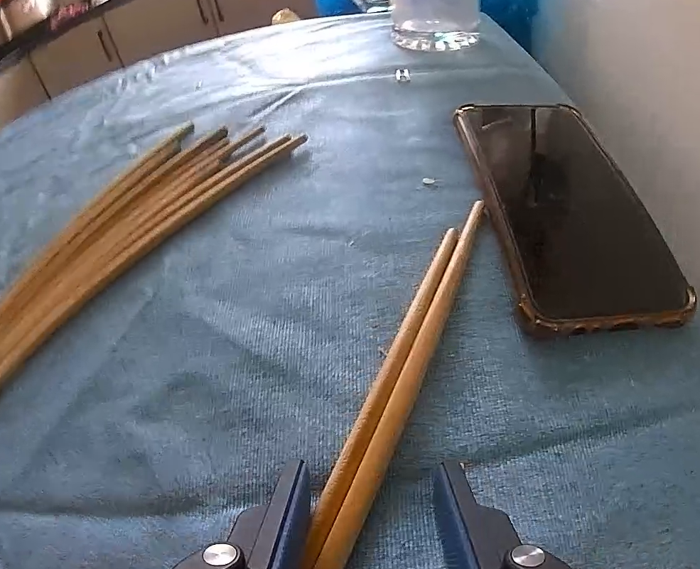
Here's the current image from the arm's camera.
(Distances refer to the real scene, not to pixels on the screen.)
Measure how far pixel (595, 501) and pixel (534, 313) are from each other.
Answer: 7 cm
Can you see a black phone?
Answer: yes
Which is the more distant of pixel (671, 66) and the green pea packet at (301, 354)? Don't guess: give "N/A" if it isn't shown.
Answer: N/A
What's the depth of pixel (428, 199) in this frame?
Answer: 20 cm
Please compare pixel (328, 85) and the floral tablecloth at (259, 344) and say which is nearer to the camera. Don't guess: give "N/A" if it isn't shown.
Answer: N/A
